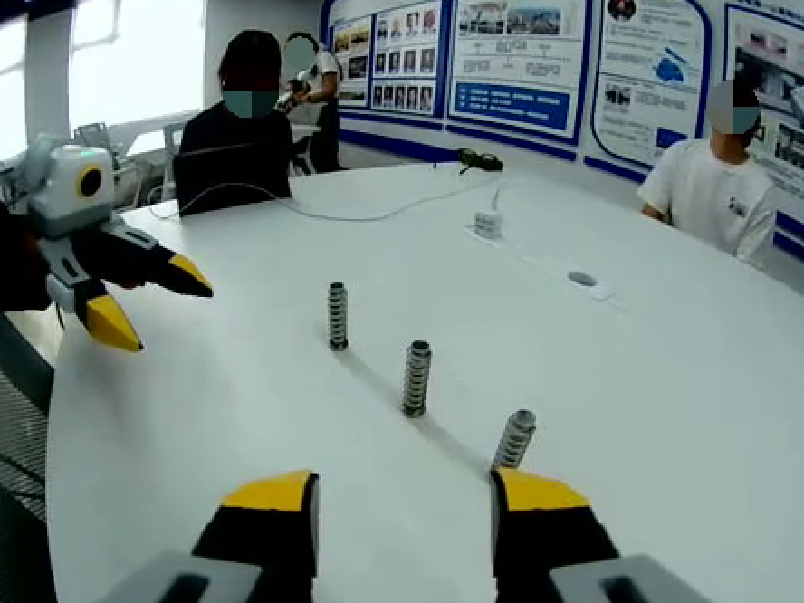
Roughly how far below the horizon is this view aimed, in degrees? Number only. 31
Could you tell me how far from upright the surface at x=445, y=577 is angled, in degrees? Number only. 90
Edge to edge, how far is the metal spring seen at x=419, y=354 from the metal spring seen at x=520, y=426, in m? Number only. 0.064
